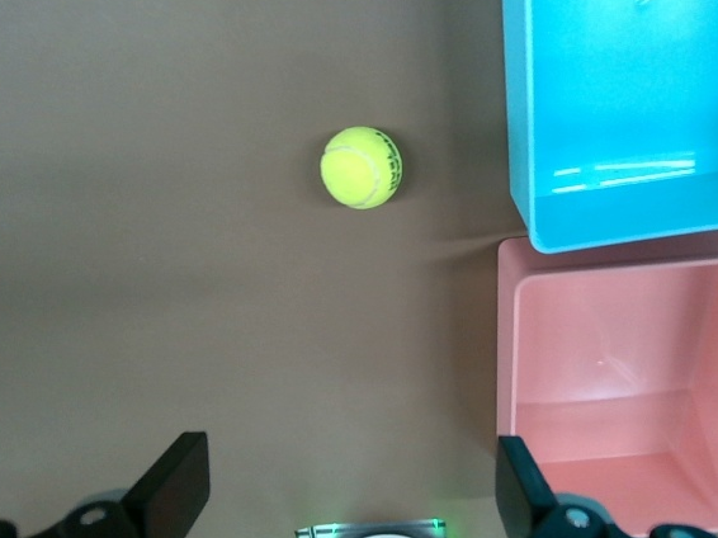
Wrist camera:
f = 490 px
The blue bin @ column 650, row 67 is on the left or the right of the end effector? Looks like right.
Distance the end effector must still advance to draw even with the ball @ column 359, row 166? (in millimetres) Approximately 213 mm.
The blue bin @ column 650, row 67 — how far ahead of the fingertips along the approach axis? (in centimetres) Something like 27.1 cm.
